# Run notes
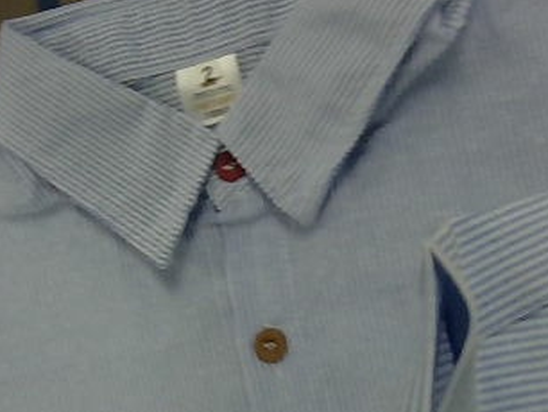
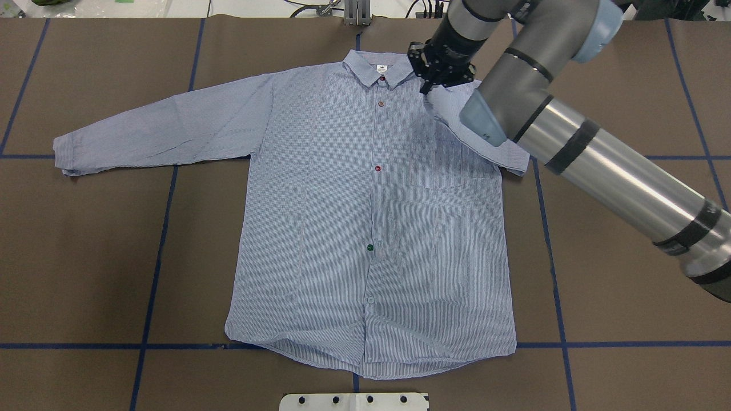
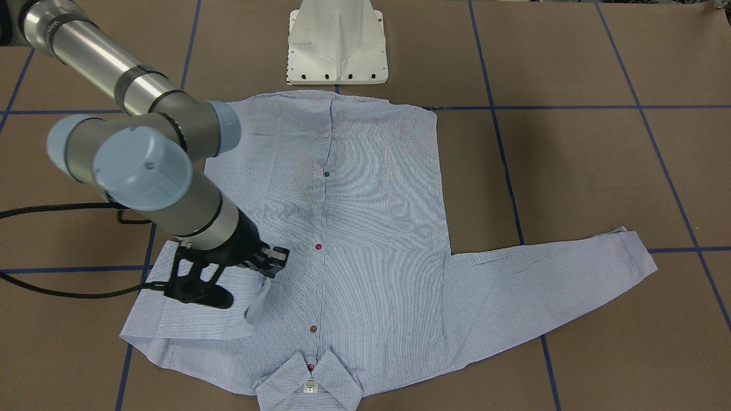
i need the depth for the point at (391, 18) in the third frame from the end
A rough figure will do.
I'd estimate 30 centimetres.
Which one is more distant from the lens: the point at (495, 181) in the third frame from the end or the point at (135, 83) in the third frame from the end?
It would be the point at (135, 83) in the third frame from the end.
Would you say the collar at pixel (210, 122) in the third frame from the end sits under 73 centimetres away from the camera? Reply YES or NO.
YES
